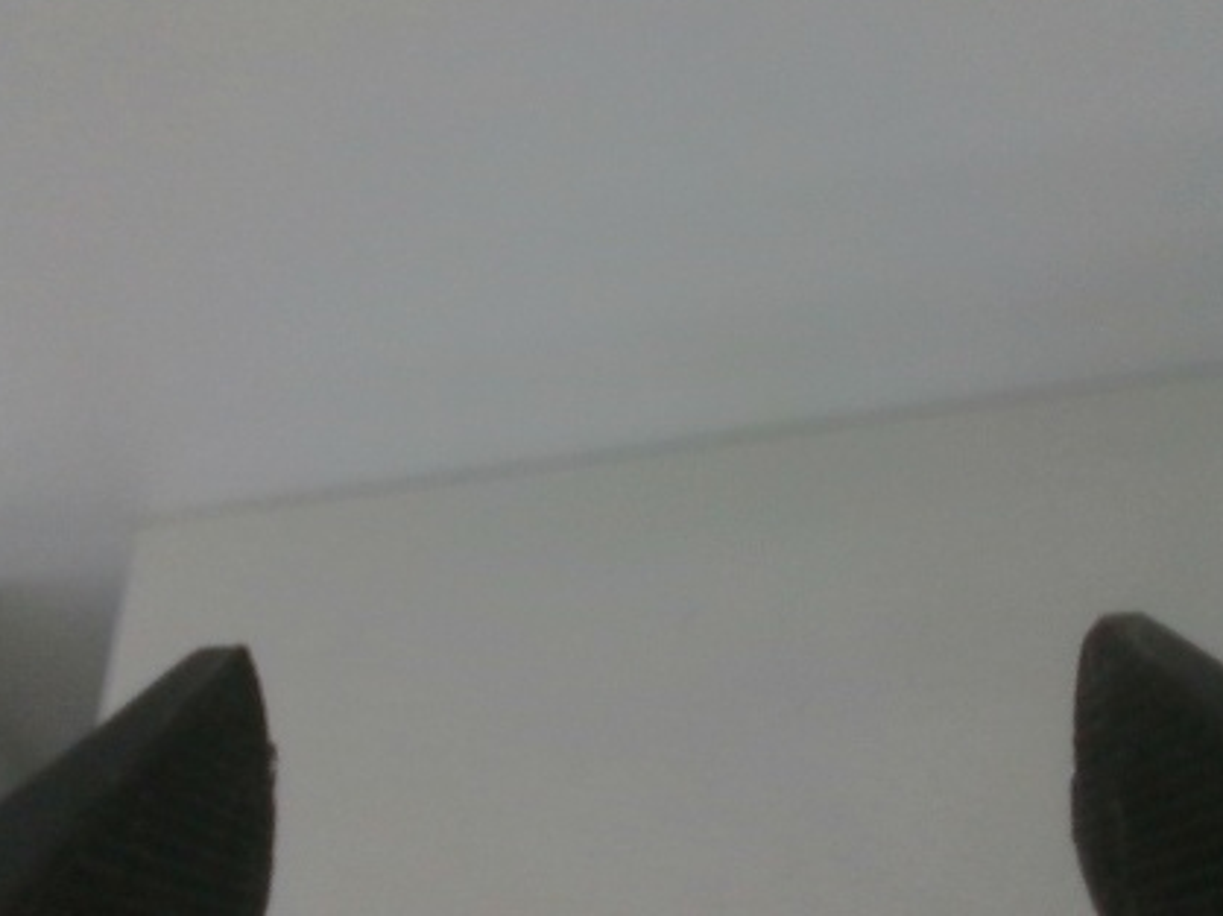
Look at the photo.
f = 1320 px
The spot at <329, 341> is 4.4 in above the table.
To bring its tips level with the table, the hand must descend 17.2 in.
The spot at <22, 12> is 12.0 in above the table.
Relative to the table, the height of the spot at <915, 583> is 0.0 in.
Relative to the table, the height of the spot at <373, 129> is 9.0 in.
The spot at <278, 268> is 6.4 in above the table.
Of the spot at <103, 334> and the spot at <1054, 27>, the spot at <1054, 27> is higher.
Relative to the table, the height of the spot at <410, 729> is 0.0 in.
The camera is 21.4 in above the table.
